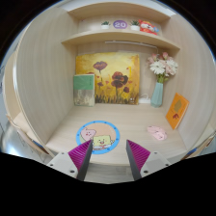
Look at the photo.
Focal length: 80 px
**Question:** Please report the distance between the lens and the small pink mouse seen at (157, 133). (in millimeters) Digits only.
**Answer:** 348

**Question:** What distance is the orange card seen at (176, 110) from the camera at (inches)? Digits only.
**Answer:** 14

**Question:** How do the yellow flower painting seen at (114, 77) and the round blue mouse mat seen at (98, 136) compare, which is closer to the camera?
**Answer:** round blue mouse mat

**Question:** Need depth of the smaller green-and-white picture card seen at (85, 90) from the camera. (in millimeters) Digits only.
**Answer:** 603

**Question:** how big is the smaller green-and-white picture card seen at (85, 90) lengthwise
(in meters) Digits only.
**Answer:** 0.24

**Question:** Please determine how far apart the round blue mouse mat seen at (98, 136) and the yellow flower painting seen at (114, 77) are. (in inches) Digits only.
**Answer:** 16

